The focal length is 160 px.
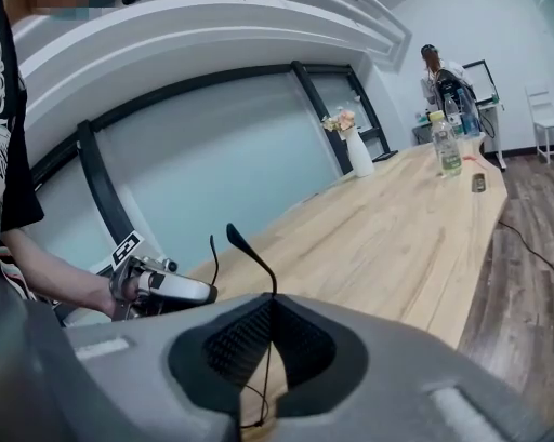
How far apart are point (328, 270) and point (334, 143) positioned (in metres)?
1.461

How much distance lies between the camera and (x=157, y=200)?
0.878m

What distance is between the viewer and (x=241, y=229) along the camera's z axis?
3.719 feet

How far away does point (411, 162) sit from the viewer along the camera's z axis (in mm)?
585

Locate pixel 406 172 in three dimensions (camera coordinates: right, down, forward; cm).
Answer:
(49.6, -18.0, 52.1)

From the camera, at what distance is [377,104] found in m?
1.660

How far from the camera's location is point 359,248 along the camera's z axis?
0.984ft

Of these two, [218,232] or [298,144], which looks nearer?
[218,232]

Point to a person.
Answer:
(434, 59)

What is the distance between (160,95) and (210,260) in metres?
1.129

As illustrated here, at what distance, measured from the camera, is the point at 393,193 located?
0.427 meters

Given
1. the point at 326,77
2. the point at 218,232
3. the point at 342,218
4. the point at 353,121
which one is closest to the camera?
the point at 342,218

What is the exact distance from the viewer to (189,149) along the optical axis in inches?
37.31

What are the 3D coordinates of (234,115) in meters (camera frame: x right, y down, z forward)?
(-0.316, -0.796, 1.066)

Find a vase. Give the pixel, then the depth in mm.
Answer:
[360,152], 713 mm

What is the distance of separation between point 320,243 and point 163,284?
0.331 meters

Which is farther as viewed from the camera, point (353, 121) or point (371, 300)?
point (353, 121)

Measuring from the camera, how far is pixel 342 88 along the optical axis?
5.277 ft

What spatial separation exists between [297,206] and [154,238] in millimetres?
896
